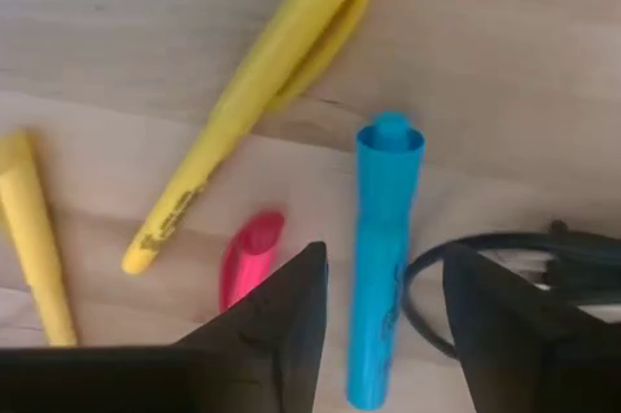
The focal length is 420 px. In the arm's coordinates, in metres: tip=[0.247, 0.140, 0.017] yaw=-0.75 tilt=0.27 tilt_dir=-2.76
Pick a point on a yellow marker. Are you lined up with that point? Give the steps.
Yellow marker: at (305, 35)
Spot straight below the gripper: (390, 231)
Offset right in the picture ≈ -0.022 m
Offset up in the picture ≈ 0.052 m
Picture right, in the arm's axes = (cos(yaw), sin(yaw)) = (cos(-0.75), sin(-0.75)) = (0.732, -0.682)
Picture up, in the arm's axes = (-sin(yaw), cos(yaw)) = (0.682, 0.732)
Move = offset right × picture right + offset up × picture up = -0.022 × (0.732, -0.682) + 0.052 × (0.682, 0.732) = (0.019, 0.053) m
New position = tip + move = (0.247, 0.140) + (0.019, 0.053) = (0.266, 0.193) m
Length of the move = √(0.019² + 0.053²) = 0.056 m
Lined up (within 0.02 m)? 0.056 ≥ 0.02, so no
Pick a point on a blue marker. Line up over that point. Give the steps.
Blue marker: at (392, 143)
Spot straight below the gripper: (390, 231)
Offset right in the picture ≈ -0.001 m
Offset up in the picture ≈ 0.026 m
Picture right, in the arm's axes = (cos(yaw), sin(yaw)) = (cos(-0.75), sin(-0.75)) = (0.732, -0.682)
Picture up, in the arm's axes = (-sin(yaw), cos(yaw)) = (0.682, 0.732)
Move = offset right × picture right + offset up × picture up = -0.001 × (0.732, -0.682) + 0.026 × (0.682, 0.732) = (0.017, 0.020) m
New position = tip + move = (0.247, 0.140) + (0.017, 0.020) = (0.264, 0.160) m
Length of the move = √(0.017² + 0.020²) = 0.026 m
Lined up before moving (within 0.02 m)? 0.026 ≥ 0.02, so no
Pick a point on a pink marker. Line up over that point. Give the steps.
Pink marker: at (253, 246)
Spot straight below the gripper: (390, 231)
Offset right in the picture ≈ -0.043 m
Offset up in the picture ≈ -0.014 m
Picture right, in the arm's axes = (cos(yaw), sin(yaw)) = (cos(-0.75), sin(-0.75)) = (0.732, -0.682)
Picture up, in the arm's axes = (-sin(yaw), cos(yaw)) = (0.682, 0.732)
Move = offset right × picture right + offset up × picture up = -0.043 × (0.732, -0.682) + (-0.014) × (0.682, 0.732) = (-0.041, 0.019) m
New position = tip + move = (0.247, 0.140) + (-0.041, 0.019) = (0.206, 0.159) m
Length of the move = √((-0.041)² + 0.019²) = 0.045 m
Lined up before moving (within 0.02 m)? 0.045 ≥ 0.02, so no
